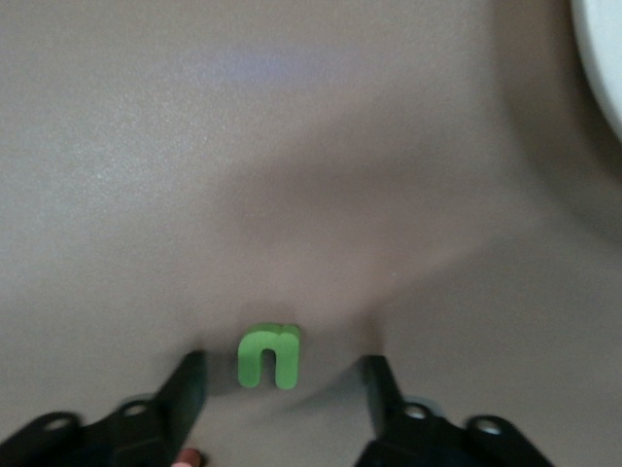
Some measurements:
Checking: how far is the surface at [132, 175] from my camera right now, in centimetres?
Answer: 13.8
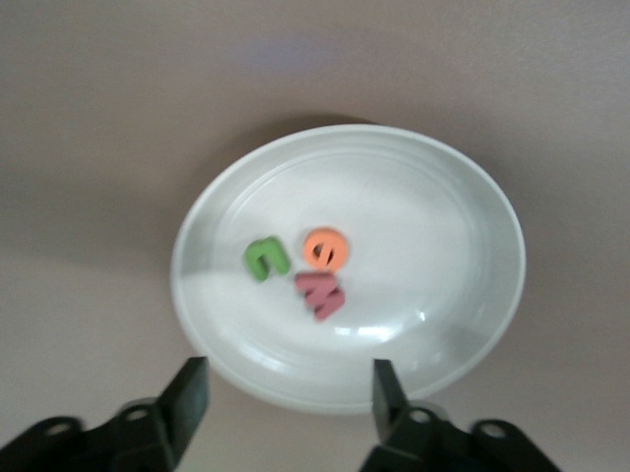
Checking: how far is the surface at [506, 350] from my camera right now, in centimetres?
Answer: 27.4
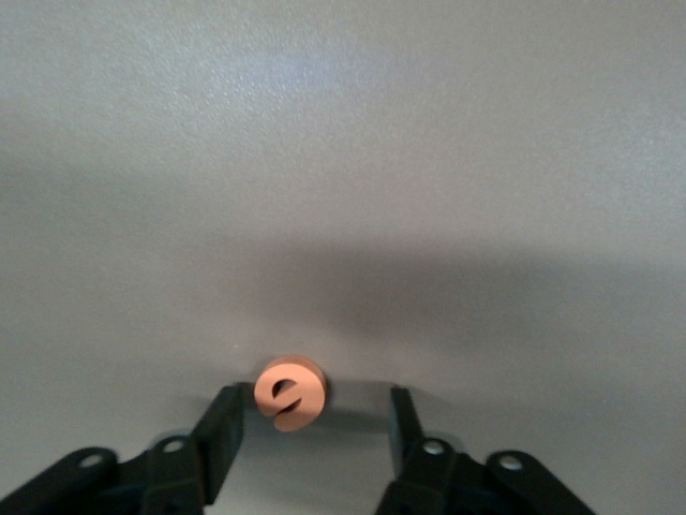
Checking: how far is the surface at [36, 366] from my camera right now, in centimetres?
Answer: 15.9
